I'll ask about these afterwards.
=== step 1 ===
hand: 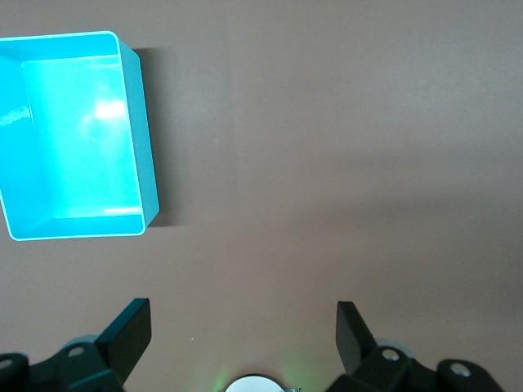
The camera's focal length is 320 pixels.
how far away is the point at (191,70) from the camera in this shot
about 22.3 inches

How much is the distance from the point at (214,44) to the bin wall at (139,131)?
about 7.9 inches

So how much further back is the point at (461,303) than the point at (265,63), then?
about 4.0 inches

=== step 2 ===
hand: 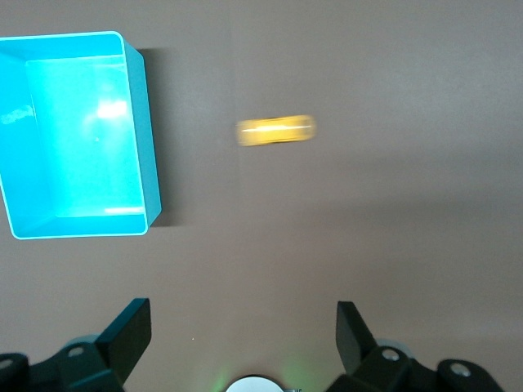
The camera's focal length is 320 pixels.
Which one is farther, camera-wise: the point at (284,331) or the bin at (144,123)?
the point at (284,331)

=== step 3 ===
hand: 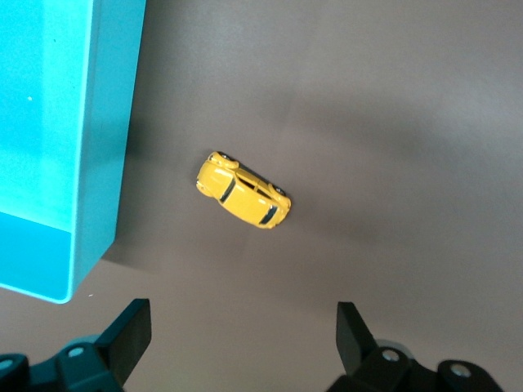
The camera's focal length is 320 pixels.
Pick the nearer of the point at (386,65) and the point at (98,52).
the point at (98,52)

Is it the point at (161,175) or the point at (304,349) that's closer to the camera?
the point at (161,175)

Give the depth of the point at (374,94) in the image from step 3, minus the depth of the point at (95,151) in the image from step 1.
-11.6 inches

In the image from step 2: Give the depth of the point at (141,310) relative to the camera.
about 5.4 inches

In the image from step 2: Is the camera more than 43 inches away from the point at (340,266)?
nope

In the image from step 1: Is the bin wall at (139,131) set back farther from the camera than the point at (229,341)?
nope

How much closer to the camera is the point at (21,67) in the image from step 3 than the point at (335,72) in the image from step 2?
9.5 inches

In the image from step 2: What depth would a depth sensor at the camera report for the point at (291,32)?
about 21.7 inches

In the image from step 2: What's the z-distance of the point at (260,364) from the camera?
about 27.8 inches

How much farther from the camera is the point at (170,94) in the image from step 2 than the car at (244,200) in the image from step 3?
9.9 inches

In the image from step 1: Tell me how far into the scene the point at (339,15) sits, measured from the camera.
about 21.4 inches

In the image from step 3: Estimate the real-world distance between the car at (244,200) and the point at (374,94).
about 6.6 inches

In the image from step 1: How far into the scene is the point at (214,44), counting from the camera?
about 21.9 inches

